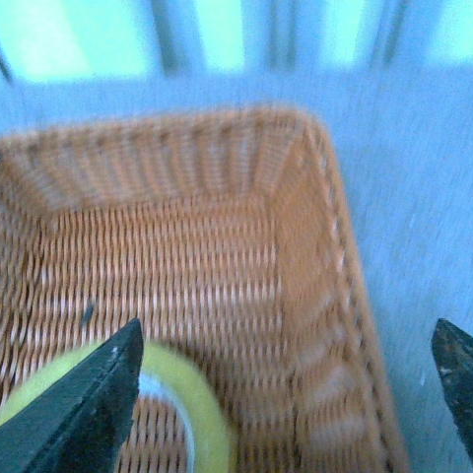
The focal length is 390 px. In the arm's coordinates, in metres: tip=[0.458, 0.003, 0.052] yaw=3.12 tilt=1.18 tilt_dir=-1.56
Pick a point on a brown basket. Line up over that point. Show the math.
Brown basket: pixel (200, 226)
Where the gripper would land: (281, 441)
Offset right in the image ≈ -0.053 m
Offset up in the image ≈ 0.142 m
Image right, in the arm's axes = (cos(yaw), sin(yaw)) = (cos(3.12), sin(3.12)) = (-1.000, 0.022)
Image up, in the arm's axes = (-sin(yaw), cos(yaw)) = (-0.022, -1.000)
Move = offset right × image right + offset up × image up = -0.053 × (-1.000, 0.022) + 0.142 × (-0.022, -1.000) = (0.050, -0.143) m
Goal = tip + move = (0.458, 0.003) + (0.050, -0.143) = (0.508, -0.140) m
Length of the move = √(0.050² + (-0.143)²) = 0.151 m
Lined up to begin with (within 0.02 m)? 0.151 ≥ 0.02, so no
